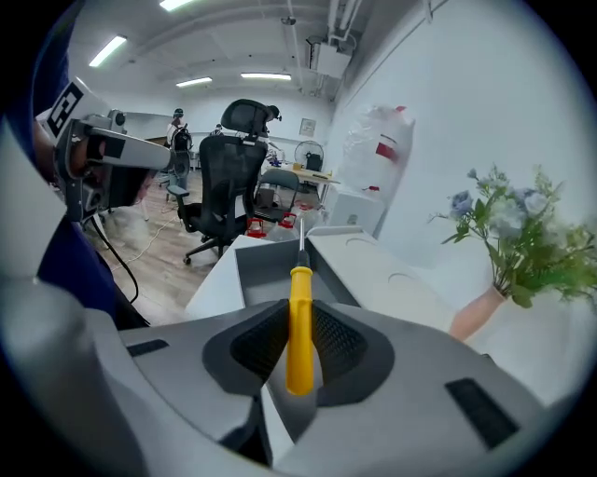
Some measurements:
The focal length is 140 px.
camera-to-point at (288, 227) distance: 102.9 centimetres
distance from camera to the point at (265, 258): 22.9 centimetres
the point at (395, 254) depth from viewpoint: 58.6 centimetres
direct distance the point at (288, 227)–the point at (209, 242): 70.3 centimetres
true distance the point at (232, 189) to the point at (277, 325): 97.6 centimetres
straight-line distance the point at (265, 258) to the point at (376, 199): 71.3 centimetres
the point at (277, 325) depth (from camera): 8.9 centimetres
